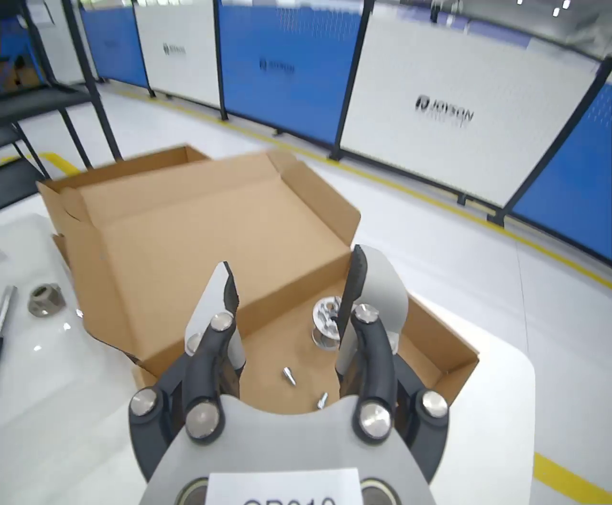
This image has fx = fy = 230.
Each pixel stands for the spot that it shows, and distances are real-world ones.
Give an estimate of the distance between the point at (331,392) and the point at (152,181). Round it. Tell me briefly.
Just about 0.37 m.
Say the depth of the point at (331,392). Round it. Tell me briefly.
Approximately 0.26 m.
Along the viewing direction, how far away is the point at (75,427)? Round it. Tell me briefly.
Roughly 0.21 m from the viewpoint.
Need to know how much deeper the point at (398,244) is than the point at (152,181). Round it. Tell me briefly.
The point at (398,244) is 0.95 m farther back.
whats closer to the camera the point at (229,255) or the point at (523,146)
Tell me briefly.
It looks like the point at (229,255) is nearer.
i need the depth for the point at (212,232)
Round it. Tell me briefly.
0.31 m.
